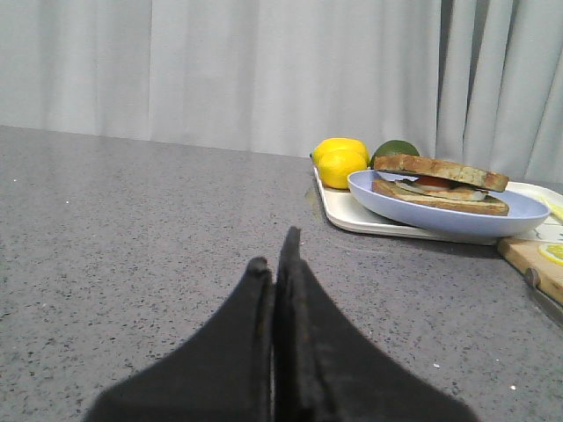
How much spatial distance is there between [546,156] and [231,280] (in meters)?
0.726

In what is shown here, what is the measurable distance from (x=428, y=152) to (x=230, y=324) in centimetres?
77.5

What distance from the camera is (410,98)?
76.9cm

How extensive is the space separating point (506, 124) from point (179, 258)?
674 millimetres

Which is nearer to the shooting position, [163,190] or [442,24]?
[163,190]

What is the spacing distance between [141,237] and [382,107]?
52.6 cm

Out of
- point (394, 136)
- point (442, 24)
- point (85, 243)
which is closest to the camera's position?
point (85, 243)

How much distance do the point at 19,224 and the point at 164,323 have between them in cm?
21.0

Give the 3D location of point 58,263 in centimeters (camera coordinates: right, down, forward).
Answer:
(-17.4, 5.6, 33.8)

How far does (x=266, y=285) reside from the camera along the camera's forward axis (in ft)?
0.332

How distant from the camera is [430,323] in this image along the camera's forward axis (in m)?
0.312

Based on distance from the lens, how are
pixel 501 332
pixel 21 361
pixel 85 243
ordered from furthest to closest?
pixel 85 243
pixel 501 332
pixel 21 361

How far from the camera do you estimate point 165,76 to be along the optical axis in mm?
744

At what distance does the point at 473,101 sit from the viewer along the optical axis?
0.776 meters

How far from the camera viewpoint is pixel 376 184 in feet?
1.854

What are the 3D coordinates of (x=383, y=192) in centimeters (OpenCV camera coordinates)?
(12.5, 0.2, 53.4)

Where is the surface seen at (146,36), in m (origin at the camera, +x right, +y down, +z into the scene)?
(-0.225, -0.258, 0.721)

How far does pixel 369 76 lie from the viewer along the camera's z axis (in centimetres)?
75.5

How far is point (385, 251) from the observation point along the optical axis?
424 mm

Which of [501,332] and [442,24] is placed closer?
[501,332]

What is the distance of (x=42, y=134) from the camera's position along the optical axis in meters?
0.751

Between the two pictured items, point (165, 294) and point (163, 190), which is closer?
point (165, 294)

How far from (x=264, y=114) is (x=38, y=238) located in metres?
0.471
